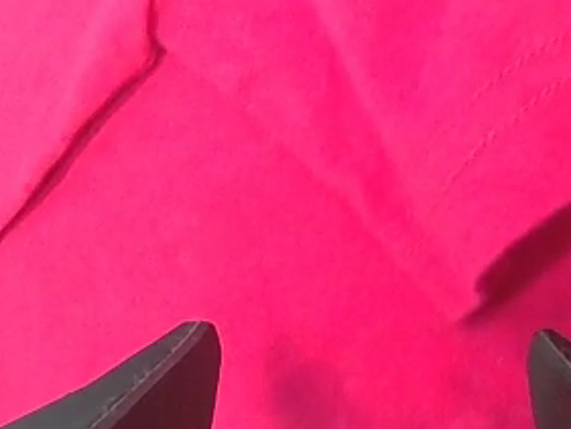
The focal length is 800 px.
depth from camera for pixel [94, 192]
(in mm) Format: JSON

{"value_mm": 199}

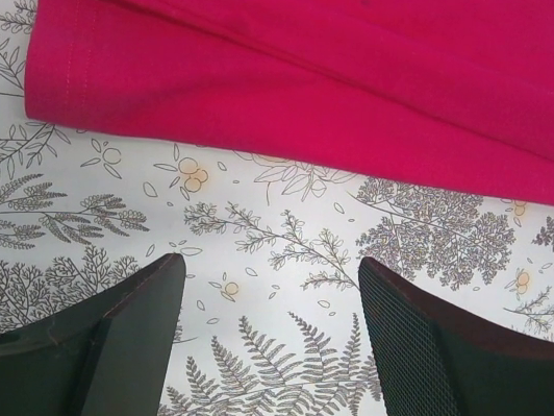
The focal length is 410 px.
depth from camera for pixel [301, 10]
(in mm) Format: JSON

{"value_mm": 205}

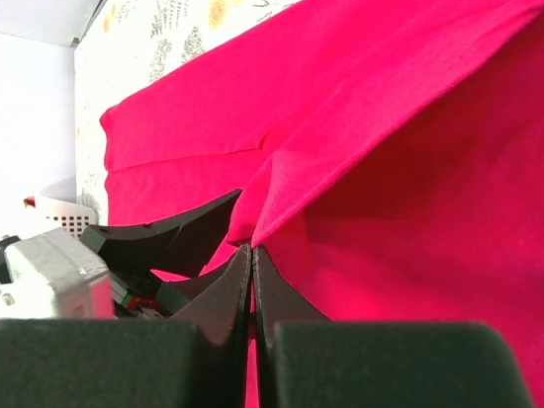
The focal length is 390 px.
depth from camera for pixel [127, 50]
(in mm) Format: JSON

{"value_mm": 581}

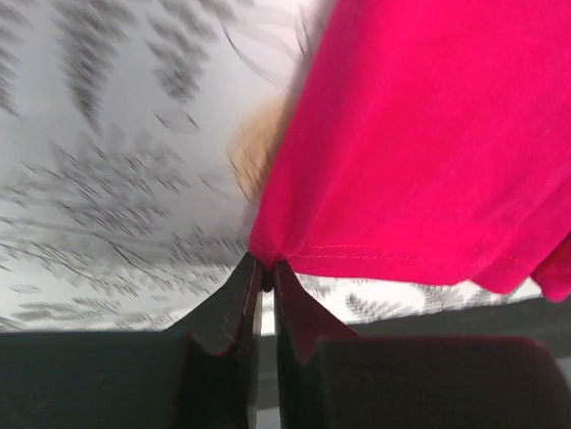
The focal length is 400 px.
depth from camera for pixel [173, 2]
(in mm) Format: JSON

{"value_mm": 78}

